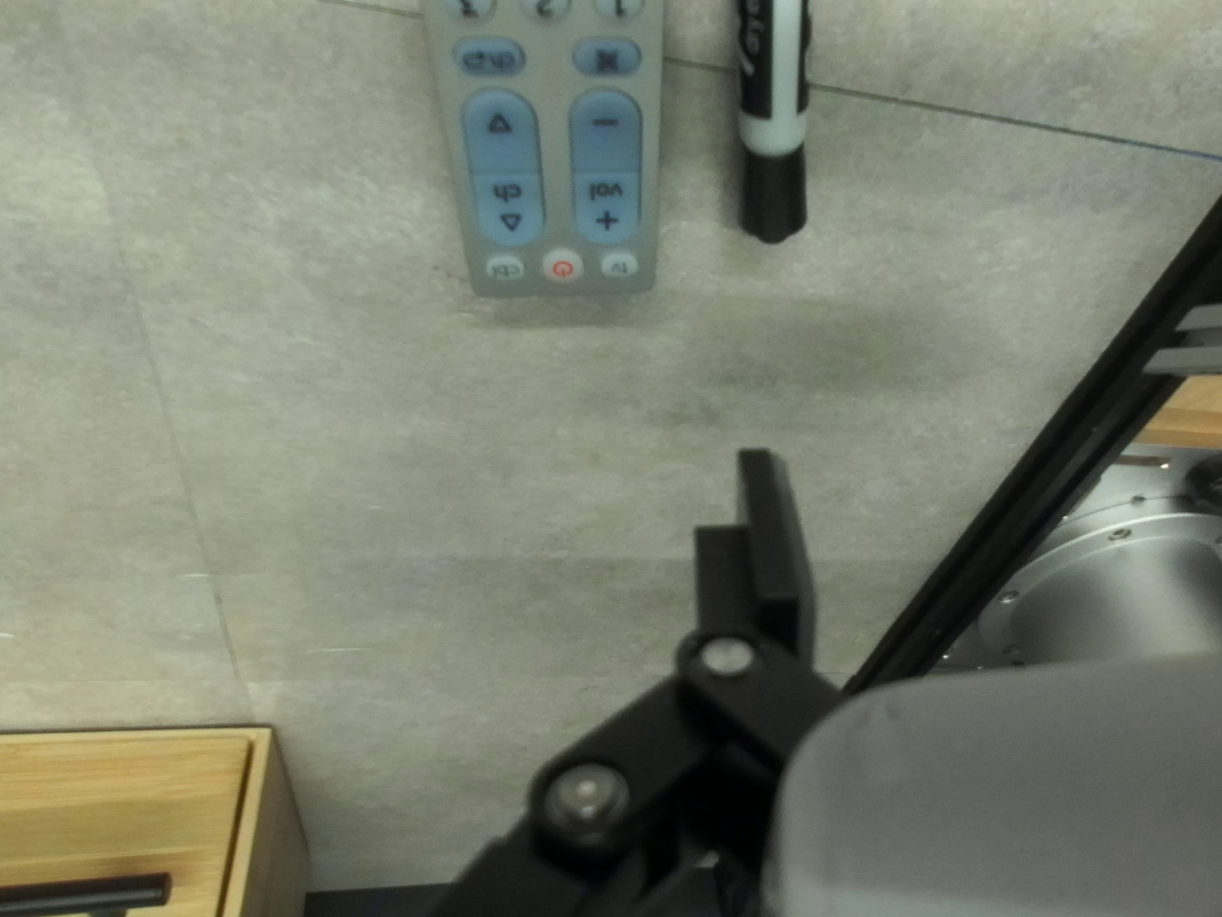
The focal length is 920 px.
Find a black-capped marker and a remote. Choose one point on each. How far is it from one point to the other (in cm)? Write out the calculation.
Black-capped marker: at (772, 136), depth ≈ 21.2 cm
Remote: at (563, 154), depth ≈ 20.3 cm
Gap across the image ≈ 4.8 cm
Depth gap = 21.2 − 20.3 = 0.9 cm
Total distance = √(gap across the image² + depth gap²) = √(4.8² + 0.9²) = 4.9 cm
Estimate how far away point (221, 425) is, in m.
0.284
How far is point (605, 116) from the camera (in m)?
0.196
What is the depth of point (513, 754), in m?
0.497
